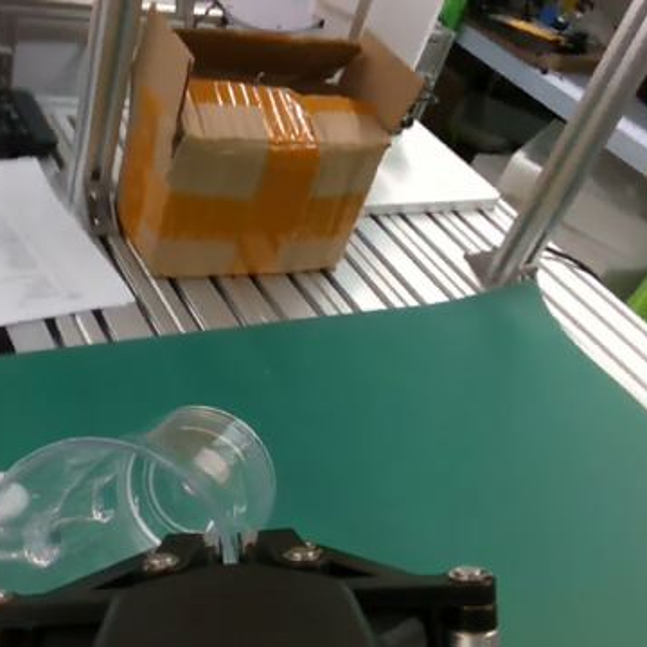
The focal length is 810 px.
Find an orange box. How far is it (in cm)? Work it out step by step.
Location: (266, 110)
Opposite edges: (127, 140), (376, 167)
Size in the image = sqrt((376 - 127)^2 + (167 - 140)^2) = 250 px
Actual size: about 21.8 cm
Distance = focal length * actual size / size in the image = 810 * 21.8 / 250 = 70.6 cm
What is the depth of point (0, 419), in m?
0.536
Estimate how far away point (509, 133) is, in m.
3.209
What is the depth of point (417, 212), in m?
0.921
